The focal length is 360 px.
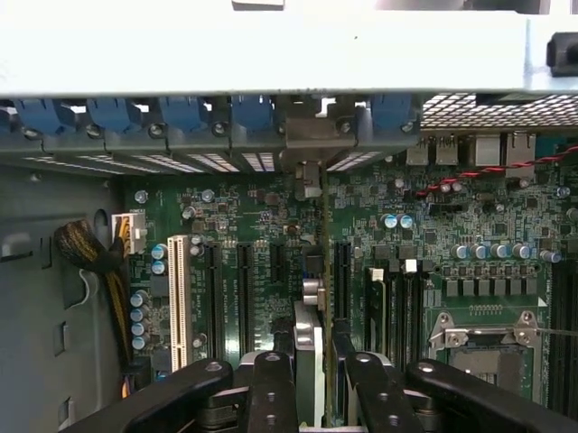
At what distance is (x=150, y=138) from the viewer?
114 millimetres

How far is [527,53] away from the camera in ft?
0.248

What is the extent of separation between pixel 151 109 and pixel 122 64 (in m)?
0.040

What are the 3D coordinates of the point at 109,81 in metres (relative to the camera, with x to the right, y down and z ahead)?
(-0.037, -0.029, 0.073)

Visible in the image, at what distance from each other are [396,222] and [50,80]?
196 millimetres

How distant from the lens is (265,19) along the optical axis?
0.072 metres

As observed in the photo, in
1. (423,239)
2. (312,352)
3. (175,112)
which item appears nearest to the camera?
(175,112)

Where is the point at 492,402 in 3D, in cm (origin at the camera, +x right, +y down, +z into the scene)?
(4.8, 4.3, 8.3)

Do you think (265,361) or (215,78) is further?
(265,361)

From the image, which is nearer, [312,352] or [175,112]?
[175,112]

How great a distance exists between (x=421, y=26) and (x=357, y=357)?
89mm

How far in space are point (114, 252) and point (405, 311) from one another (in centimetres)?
17.5

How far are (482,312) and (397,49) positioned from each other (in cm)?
21.2

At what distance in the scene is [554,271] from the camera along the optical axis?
23.0cm

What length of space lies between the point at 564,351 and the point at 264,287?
0.665 ft

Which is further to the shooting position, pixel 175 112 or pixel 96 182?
pixel 96 182

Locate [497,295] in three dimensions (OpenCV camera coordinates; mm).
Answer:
(133, 47, 224)

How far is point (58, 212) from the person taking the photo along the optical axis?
16.6 cm

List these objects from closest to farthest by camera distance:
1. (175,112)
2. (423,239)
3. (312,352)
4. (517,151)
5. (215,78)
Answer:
1. (215,78)
2. (175,112)
3. (312,352)
4. (517,151)
5. (423,239)

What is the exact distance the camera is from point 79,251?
0.511 ft

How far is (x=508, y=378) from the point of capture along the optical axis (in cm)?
23.2

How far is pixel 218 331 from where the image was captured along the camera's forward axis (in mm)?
225

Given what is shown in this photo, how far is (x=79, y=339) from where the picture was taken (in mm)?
184
